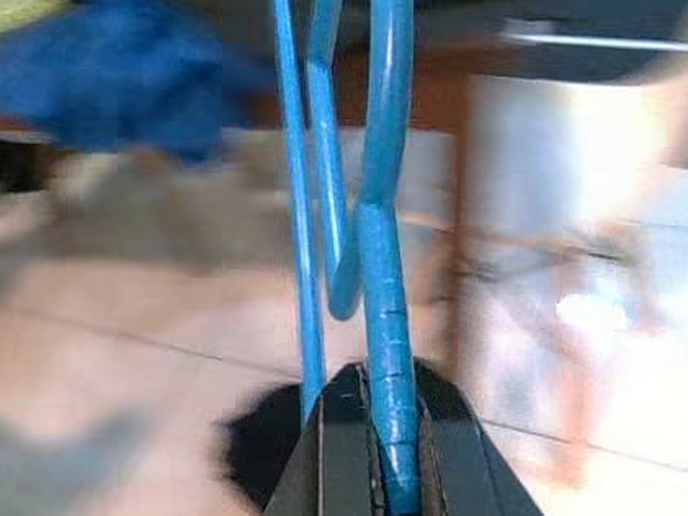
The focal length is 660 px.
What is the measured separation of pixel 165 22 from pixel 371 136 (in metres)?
0.345

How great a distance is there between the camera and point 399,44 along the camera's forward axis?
0.089m

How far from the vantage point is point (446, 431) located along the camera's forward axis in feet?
0.270

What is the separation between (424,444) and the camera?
82 mm

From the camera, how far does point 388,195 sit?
96 millimetres

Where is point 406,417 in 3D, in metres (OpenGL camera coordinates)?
(0.008, -0.020, -0.084)

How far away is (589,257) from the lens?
1050 millimetres

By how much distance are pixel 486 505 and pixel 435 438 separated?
0.036ft

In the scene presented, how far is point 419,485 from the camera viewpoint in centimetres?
8.0

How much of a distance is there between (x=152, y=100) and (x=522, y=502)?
0.362m

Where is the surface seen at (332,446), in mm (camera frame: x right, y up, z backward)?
(-1, -23, -79)

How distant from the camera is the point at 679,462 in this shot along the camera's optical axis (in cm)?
96.6

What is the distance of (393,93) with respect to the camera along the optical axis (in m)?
0.090

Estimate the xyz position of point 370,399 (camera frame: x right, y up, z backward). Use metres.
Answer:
(0.003, -0.019, -0.089)

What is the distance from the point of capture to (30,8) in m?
0.453

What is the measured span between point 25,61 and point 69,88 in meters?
0.053
